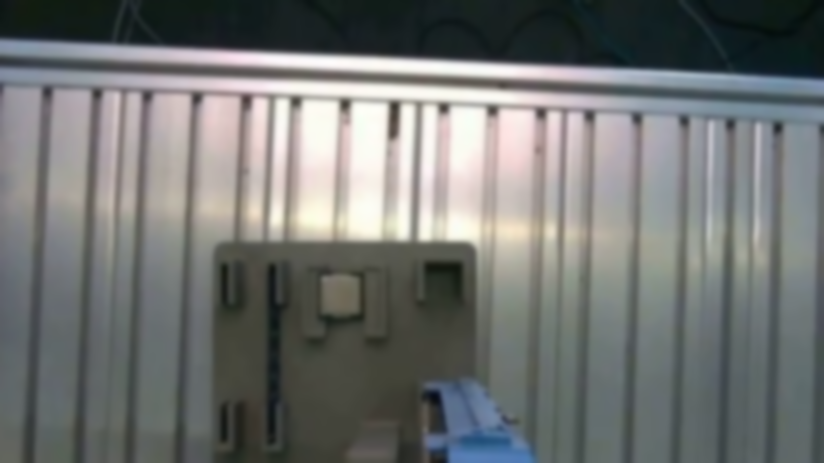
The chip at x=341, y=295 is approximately 32 millimetres in width.
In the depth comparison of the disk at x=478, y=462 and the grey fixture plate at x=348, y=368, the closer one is the disk.
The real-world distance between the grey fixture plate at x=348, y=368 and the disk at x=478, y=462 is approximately 374 millimetres.
